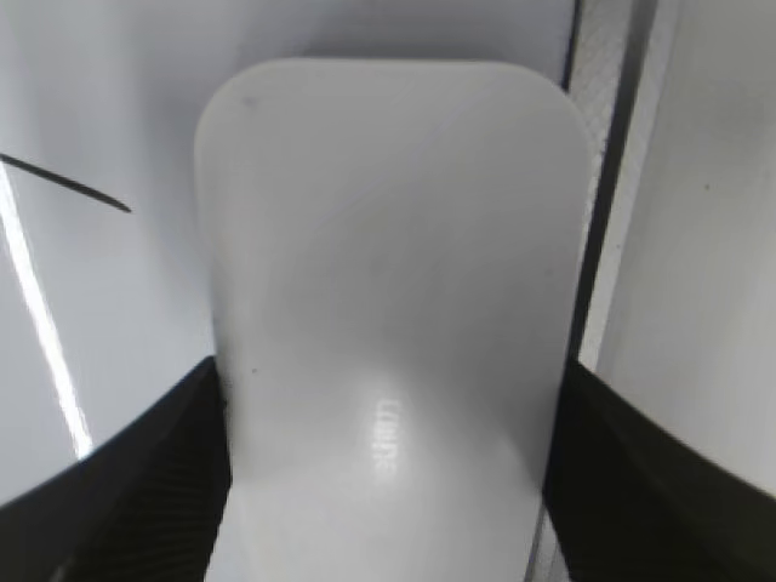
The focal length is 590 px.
Operator: In the gripper's own frame, what is the left/right and up/down move toward the eraser seen at 388,243?
a. 0.1 cm to the right, then 3.7 cm up
b. 0.1 cm to the right, then 3.7 cm down
Robot: a
